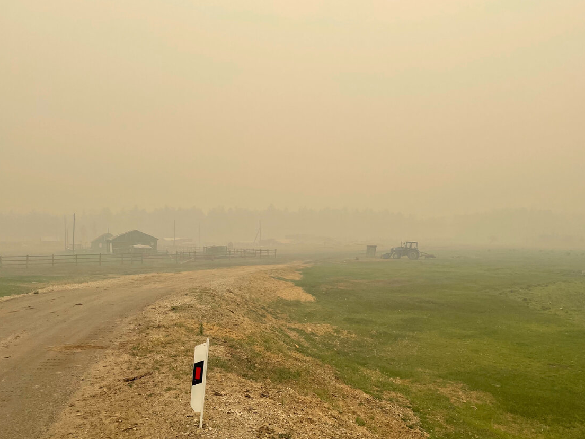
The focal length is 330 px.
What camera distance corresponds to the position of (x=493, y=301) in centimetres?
3439

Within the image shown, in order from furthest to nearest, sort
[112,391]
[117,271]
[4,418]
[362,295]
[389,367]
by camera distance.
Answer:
[117,271], [362,295], [389,367], [112,391], [4,418]

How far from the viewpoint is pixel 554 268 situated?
66635mm

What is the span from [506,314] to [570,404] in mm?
17000

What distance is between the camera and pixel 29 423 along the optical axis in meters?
8.27

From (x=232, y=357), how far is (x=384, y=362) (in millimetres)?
9704

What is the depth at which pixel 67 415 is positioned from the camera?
871 centimetres

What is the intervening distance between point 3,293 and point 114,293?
964cm

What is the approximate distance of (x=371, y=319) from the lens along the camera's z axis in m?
27.6

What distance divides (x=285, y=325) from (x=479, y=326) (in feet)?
50.3

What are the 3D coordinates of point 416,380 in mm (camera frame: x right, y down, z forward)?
(6344, 8294, 16663)

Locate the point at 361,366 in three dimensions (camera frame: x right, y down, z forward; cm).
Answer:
(380, 820, 1810)

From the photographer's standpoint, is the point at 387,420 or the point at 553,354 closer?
the point at 387,420

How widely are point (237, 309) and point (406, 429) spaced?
547 inches

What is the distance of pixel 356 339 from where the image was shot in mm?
22560

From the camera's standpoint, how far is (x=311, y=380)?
13958 mm

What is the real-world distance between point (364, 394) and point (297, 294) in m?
21.5

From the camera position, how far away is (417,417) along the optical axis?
13079 millimetres

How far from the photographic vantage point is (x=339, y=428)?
10.3 meters

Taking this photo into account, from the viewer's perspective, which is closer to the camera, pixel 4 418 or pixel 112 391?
pixel 4 418

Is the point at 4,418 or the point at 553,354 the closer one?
the point at 4,418

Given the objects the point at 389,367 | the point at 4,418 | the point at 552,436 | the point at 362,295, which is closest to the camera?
the point at 4,418

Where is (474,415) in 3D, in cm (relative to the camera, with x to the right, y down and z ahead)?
(751, 813, 1343)
